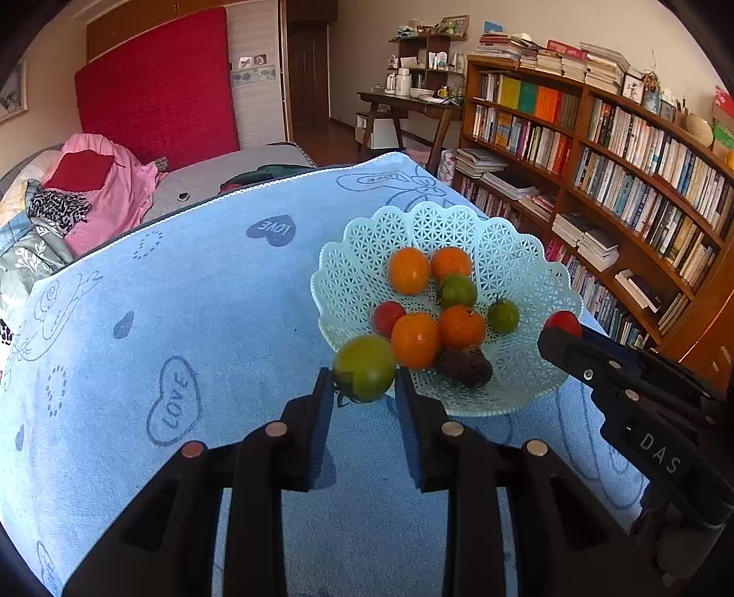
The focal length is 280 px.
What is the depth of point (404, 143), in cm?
252.2
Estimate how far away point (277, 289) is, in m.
0.266
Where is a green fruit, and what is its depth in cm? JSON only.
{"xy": [363, 365], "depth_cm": 11.3}
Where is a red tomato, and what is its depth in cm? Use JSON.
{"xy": [564, 320], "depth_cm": 12.8}
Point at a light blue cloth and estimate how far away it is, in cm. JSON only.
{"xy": [182, 332], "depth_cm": 22.7}
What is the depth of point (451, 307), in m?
0.207
